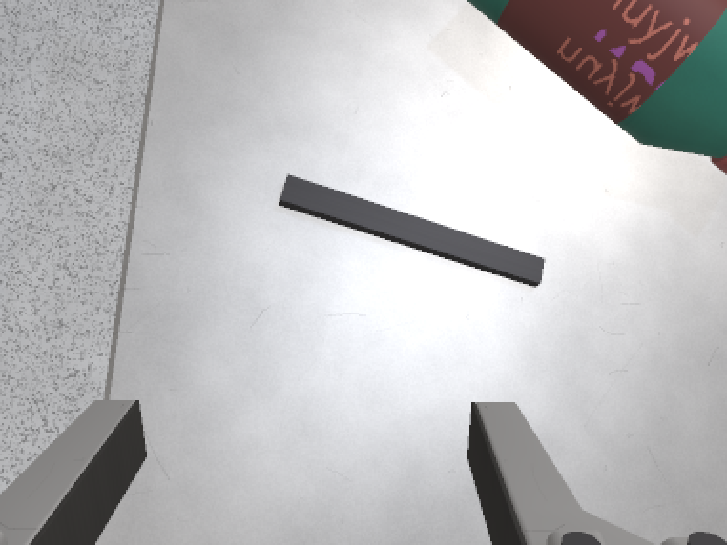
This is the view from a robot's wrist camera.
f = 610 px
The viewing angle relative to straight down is 23 deg.
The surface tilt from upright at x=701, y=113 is 23 deg.
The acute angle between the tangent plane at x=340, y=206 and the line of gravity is 89 deg.
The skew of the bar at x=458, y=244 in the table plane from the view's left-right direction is 14 deg.
